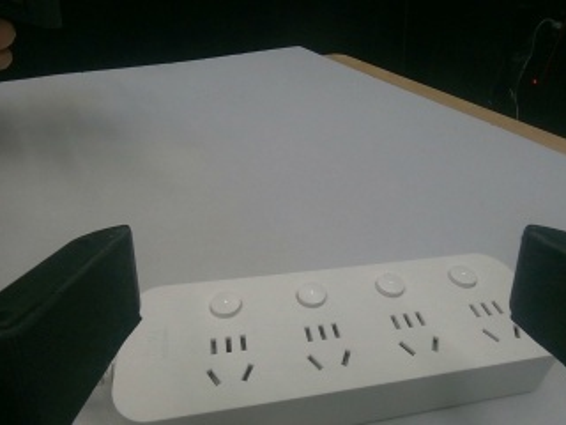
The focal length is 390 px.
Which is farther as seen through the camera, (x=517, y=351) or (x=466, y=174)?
(x=466, y=174)

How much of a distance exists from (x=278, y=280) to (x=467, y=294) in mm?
97

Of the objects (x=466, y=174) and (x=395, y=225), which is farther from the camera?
(x=466, y=174)

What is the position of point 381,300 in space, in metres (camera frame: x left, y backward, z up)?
(-0.049, -0.190, -0.043)

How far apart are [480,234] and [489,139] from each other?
18.9 centimetres

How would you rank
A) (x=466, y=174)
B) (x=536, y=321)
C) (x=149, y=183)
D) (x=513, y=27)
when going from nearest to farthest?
1. (x=536, y=321)
2. (x=149, y=183)
3. (x=466, y=174)
4. (x=513, y=27)

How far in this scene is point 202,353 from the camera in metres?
0.161

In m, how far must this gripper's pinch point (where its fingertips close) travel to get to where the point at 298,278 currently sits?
0.091

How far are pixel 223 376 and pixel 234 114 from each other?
34.8 cm

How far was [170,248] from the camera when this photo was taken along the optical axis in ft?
0.841

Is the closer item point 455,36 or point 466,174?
point 466,174

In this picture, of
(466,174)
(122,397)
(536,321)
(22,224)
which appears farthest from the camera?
(466,174)

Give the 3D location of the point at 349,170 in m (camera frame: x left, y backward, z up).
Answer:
(-0.061, -0.355, 0.038)

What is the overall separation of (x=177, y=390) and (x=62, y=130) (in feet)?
1.123

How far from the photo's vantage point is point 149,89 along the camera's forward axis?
501 mm

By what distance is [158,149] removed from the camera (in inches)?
14.53

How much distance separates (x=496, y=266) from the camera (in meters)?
0.213

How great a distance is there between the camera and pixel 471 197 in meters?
0.328

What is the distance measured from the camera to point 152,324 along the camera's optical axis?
17.1 cm

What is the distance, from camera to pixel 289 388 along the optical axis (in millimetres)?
151

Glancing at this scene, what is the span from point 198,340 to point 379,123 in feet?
1.182

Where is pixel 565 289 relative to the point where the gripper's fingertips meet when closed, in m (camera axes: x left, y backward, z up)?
(-0.049, 0.034, -0.009)

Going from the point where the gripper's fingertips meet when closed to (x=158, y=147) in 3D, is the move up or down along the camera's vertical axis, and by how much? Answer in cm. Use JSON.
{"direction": "up", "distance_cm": 6.9}

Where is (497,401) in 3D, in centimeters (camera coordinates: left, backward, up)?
(-10.3, -18.2, -9.0)

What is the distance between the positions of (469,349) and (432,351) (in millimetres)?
17

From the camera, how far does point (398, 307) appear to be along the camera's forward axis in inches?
7.36

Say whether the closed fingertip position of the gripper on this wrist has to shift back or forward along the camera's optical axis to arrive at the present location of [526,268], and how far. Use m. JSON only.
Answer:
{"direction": "back", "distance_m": 0.025}
